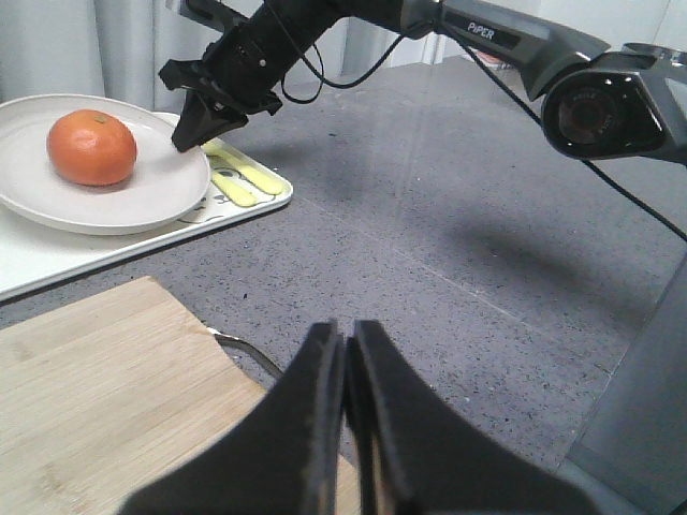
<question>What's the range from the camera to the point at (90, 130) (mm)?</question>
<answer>Close to 459 mm.</answer>
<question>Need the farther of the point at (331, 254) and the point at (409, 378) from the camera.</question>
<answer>It's the point at (331, 254).</answer>
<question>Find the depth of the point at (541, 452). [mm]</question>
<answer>I'd say 332 mm.</answer>
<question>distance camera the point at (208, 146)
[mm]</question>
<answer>The point at (208, 146) sits about 624 mm away.</answer>
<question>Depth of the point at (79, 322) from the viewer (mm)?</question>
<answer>Approximately 350 mm.</answer>
